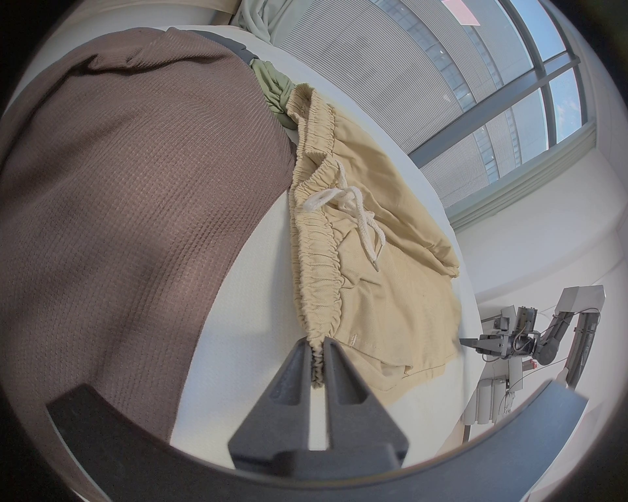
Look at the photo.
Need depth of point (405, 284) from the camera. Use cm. Around 19.5 centimetres.
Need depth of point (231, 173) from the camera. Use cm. Around 8.8 centimetres.
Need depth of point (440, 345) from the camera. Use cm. Around 21.2 centimetres.
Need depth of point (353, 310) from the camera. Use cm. Around 11.6 centimetres.
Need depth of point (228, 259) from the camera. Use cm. Around 9.0 centimetres.
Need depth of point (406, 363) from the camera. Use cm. Around 14.5 centimetres.
